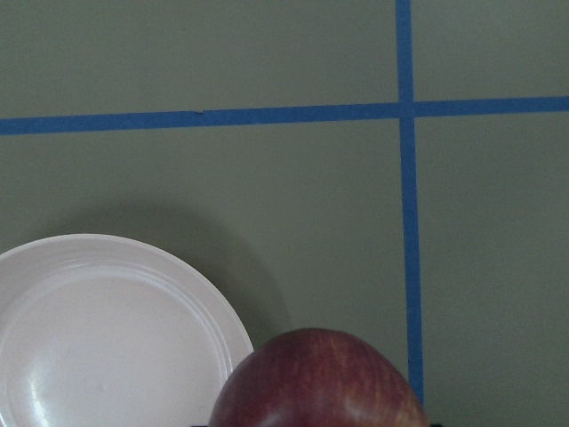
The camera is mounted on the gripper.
Question: Please identify which of pixel column 315, row 410 and pixel column 433, row 269 is nearest the camera.
Answer: pixel column 315, row 410

